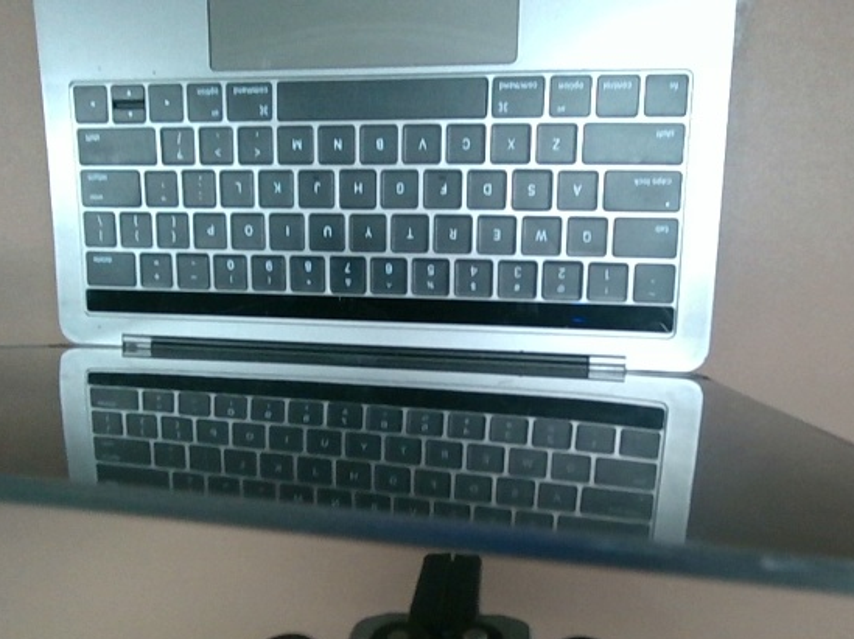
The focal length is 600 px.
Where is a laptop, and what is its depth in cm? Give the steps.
Pixel: (476, 179)
Edge pixels: (52, 188), (721, 188)
Span in pixels = 721 - 52 = 669 px
Physical span ≈ 30.2 cm
Distance = focal length × physical span / span in pixels = 600 × 30.2 / 669 = 27.1 cm
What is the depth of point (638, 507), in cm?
14.0
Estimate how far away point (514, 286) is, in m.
0.256
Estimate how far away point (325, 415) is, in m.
0.213
